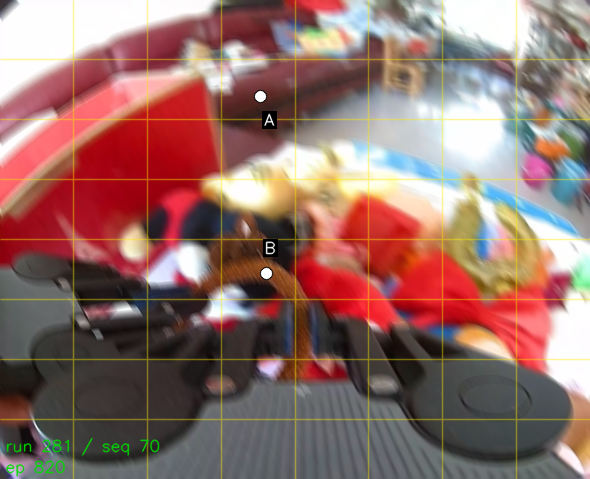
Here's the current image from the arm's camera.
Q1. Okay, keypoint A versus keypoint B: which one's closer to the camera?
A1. Keypoint B.

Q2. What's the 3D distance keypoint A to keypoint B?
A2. Approximately 52 inches.

